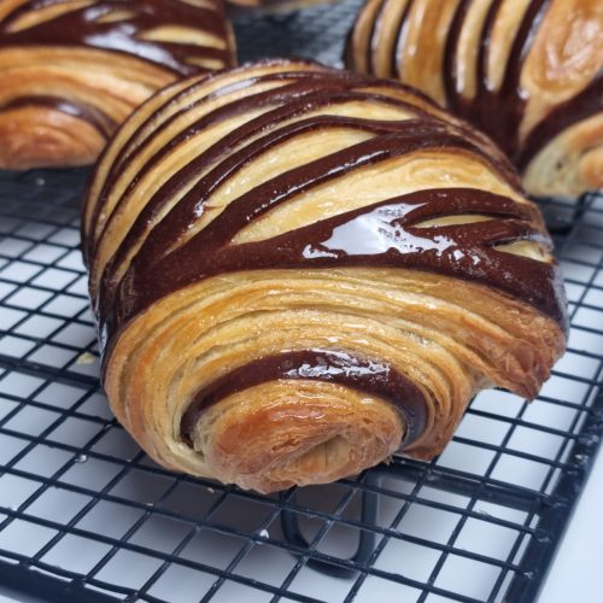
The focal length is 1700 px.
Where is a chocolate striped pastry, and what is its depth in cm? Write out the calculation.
Pixel: (311, 274)
Edges: (87, 259), (561, 292)
Apparent size = √((561 - 87)² + (292 - 259)²) = 475 px
Real size ≈ 10.0 cm
Distance = focal length × real size / apparent size = 1700 × 10.0 / 475 = 35.8 cm
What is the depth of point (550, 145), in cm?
47.2
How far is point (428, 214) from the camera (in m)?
0.358
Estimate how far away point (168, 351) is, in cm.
35.5
